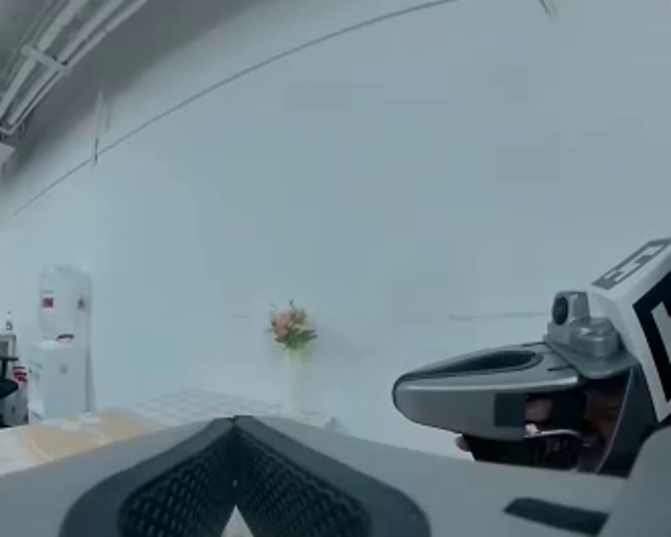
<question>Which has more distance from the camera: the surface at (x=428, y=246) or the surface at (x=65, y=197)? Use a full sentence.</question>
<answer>Of the surface at (x=65, y=197) and the surface at (x=428, y=246), the more distant from the viewpoint is the surface at (x=65, y=197).</answer>
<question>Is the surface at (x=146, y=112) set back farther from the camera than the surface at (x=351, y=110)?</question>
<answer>Yes</answer>
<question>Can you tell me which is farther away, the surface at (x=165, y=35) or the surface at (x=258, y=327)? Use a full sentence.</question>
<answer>Between the surface at (x=165, y=35) and the surface at (x=258, y=327), the object deeper in the scene is the surface at (x=165, y=35).</answer>
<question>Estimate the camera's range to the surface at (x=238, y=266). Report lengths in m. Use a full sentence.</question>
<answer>The picture puts the surface at (x=238, y=266) at a depth of 1.111m.</answer>
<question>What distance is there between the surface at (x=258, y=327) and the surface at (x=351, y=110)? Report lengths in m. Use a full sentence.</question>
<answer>Measured in 3D, the distance from the surface at (x=258, y=327) to the surface at (x=351, y=110) is 0.840m.</answer>
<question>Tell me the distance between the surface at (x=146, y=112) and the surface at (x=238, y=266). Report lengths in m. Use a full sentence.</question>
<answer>Measured point to point, the surface at (x=146, y=112) and the surface at (x=238, y=266) are 1.196m apart.</answer>
